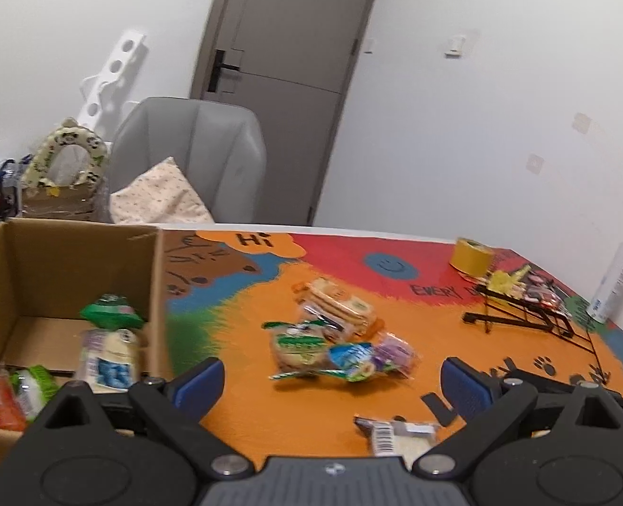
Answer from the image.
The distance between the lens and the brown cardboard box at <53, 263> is 0.25 m.
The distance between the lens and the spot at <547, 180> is 0.82 m.
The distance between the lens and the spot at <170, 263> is 0.42 m.
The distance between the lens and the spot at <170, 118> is 0.94 m.
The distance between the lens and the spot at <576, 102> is 0.71 m.
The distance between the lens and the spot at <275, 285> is 0.43 m.
